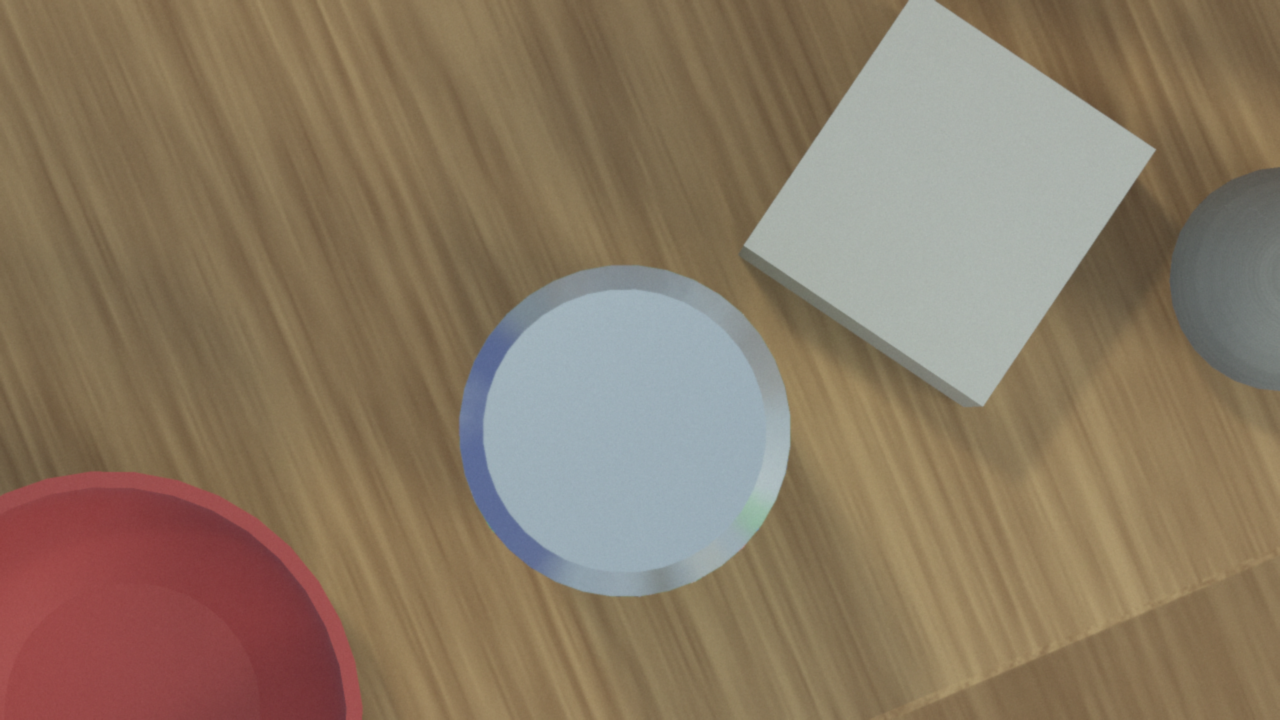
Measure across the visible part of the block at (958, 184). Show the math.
True span ~ 6.0 cm
Endpoints: (857, 335), (1036, 69)
Span in pixels = sqrt((1036 - 857)**2 + (335 - 69)**2) = 321 px
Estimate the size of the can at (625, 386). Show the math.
True span ~ 5.3 cm
Endpoints: (625, 265), (625, 595)
Span in pixels = 595 - 265 = 330 px
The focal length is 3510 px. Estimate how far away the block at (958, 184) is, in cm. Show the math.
Distance from the camera = focal length * true span / span in pixels = 3510 * 6.0 / 321 = 65.6 cm
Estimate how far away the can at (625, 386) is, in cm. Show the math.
Distance from the camera = focal length * true span / span in pixels = 3510 * 5.3 / 330 = 56.4 cm
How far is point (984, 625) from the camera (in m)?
0.691
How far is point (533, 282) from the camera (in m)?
0.692
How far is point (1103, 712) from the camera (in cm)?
134.9
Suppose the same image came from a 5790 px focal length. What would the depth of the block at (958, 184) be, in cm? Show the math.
Distance from the camera = focal length * true span / span in pixels = 5790 * 6.0 / 321 = 108.2 cm
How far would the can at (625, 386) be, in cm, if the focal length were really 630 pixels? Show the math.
Distance from the camera = focal length * true span / span in pixels = 630 * 5.3 / 330 = 10.1 cm
